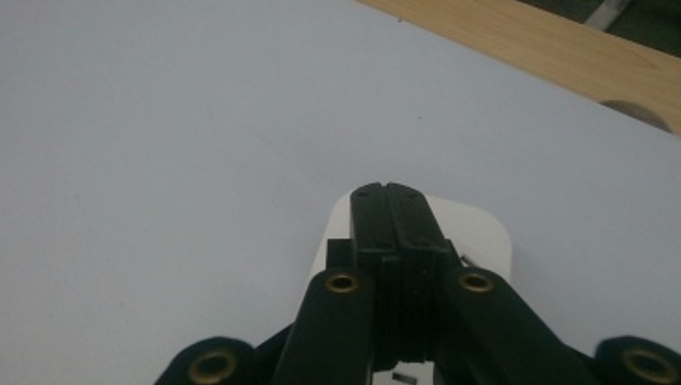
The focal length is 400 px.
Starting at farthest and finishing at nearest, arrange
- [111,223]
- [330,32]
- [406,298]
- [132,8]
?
[132,8] > [330,32] > [111,223] > [406,298]

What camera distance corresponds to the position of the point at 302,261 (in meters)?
0.179

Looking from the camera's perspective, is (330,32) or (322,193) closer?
(322,193)

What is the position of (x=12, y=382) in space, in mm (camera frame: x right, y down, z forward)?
(-127, 73, 154)

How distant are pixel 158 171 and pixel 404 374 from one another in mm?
163

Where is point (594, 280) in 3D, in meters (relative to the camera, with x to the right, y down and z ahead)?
(0.109, 0.038, 0.172)

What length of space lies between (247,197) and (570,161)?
0.547 feet

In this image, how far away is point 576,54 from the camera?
0.278m

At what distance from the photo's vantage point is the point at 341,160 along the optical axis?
211 mm

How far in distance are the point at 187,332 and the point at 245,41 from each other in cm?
18.9

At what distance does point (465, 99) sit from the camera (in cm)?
23.3

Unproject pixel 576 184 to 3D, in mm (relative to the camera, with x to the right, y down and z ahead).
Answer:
(118, -4, 200)

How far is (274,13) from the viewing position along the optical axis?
0.284 meters

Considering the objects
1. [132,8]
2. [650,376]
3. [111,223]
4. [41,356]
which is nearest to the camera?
[650,376]

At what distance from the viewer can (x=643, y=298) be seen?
0.168 m

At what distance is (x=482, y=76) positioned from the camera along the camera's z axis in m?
0.243

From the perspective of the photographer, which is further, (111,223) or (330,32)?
(330,32)

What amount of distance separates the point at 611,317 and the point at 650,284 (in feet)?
0.085

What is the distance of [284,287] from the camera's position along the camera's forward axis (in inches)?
6.81

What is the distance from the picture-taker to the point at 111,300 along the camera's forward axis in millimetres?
171

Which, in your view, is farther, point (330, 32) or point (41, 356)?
point (330, 32)

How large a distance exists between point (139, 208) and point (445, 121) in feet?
0.546

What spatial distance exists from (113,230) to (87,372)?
0.063m
